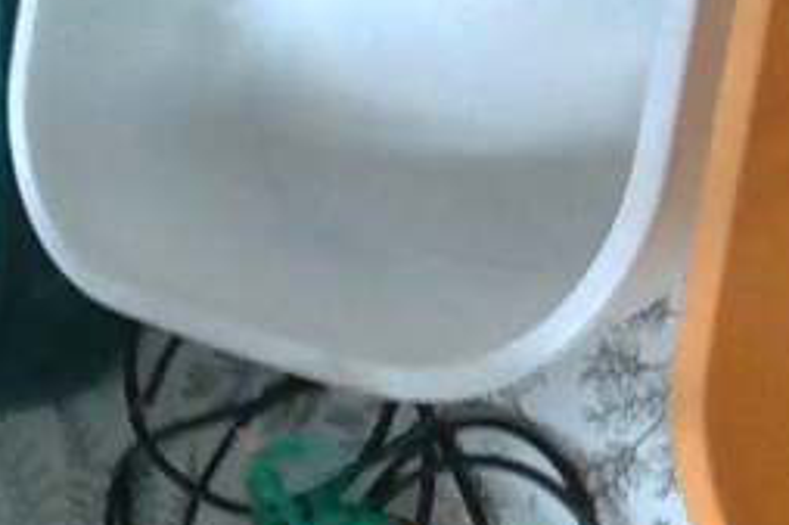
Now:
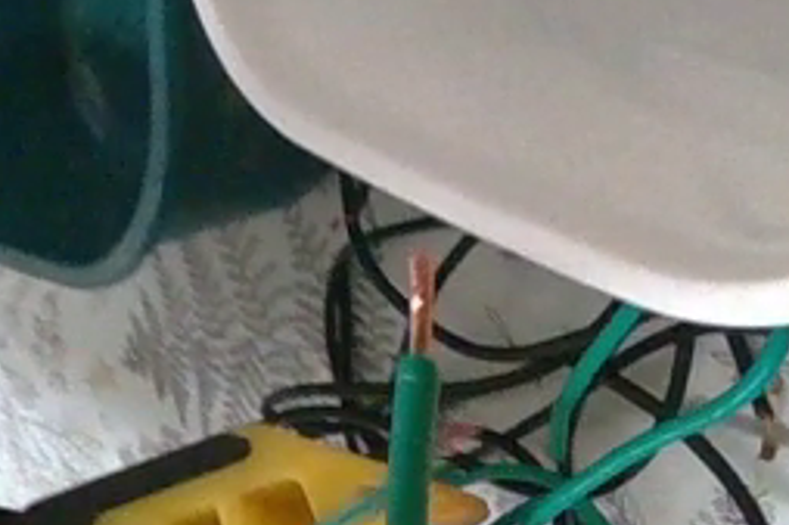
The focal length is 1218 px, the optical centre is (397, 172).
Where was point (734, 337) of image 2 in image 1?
[461, 475]
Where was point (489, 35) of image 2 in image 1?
[259, 242]
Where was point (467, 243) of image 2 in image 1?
[235, 431]
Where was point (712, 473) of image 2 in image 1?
out of view
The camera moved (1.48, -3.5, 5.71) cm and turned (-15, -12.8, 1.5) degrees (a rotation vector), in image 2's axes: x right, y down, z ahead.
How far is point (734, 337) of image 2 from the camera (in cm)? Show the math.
Match in image 1: (461, 475)
Lens distortion: small
Without the rotation = (461, 475) rotated by (15, 12.8, -1.5) degrees = (741, 149)
Parallax in y = 149 - 337 = -188 px
Pixels from centre = 149 - 172 = -23 px
Depth = (focal length * move down - pixels from centre * move ahead) / parallax = (1218 * (-3.5) - (-23) * 5.71) / (-188) = (-4263 - (-131.33)) / (-188) = -4131.67 / (-188) = 22.0 cm
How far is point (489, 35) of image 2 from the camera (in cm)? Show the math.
Match in image 1: (259, 242)
Lens distortion: small
Without the rotation = (259, 242) rotated by (15, 12.8, -1.5) degrees = (531, -82)
Parallax in y = -82 - 35 = -117 px
Pixels from centre = -82 - 172 = -254 px
Depth = (focal length * move down - pixels from centre * move ahead) / parallax = (1218 * (-3.5) - (-254) * 5.71) / (-117) = (-4263 - (-1450.34)) / (-117) = -2812.66 / (-117) = 24.0 cm
